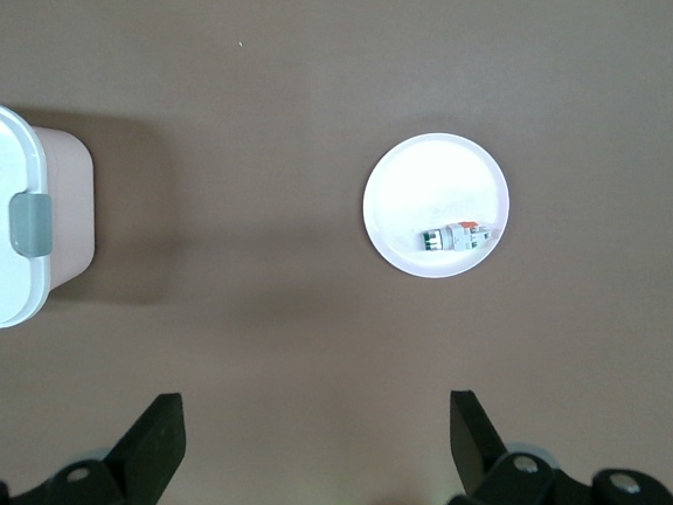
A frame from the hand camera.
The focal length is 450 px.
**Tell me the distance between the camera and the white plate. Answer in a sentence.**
The camera is separated from the white plate by 58.3 centimetres.

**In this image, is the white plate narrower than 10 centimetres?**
no

